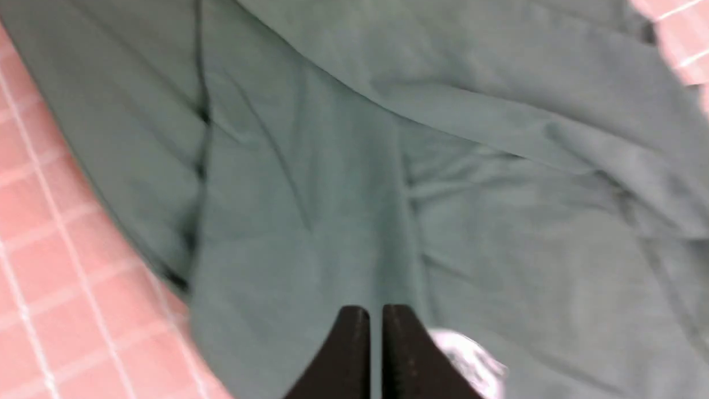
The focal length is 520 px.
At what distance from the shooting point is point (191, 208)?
36.5 cm

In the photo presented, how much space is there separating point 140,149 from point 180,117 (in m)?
0.037

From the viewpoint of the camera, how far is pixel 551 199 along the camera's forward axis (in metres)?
0.390

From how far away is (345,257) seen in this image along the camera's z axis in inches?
14.40

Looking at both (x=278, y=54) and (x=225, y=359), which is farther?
(x=278, y=54)

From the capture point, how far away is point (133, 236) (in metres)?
0.354

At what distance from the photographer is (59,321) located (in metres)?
0.331

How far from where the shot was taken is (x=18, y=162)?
362 mm

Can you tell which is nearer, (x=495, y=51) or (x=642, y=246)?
(x=642, y=246)

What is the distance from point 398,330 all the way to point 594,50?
0.423 m

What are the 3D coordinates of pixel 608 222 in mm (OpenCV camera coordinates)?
(187, 17, 383)

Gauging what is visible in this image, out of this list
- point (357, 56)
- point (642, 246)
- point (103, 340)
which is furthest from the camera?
point (357, 56)

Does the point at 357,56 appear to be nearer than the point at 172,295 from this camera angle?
No

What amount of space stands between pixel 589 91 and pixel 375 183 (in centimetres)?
19.4

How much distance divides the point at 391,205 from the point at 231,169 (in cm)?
11.9

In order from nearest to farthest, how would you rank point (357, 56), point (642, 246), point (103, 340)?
1. point (103, 340)
2. point (642, 246)
3. point (357, 56)

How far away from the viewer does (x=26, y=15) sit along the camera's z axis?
15.88 inches

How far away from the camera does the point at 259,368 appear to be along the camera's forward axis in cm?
33.6

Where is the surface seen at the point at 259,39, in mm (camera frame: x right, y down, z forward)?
(-76, -127, 417)

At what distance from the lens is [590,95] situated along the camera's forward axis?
0.420 m

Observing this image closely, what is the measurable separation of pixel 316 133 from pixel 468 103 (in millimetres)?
118

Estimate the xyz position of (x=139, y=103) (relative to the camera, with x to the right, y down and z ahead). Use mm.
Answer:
(-158, -71, 388)

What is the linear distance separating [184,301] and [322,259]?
95 millimetres
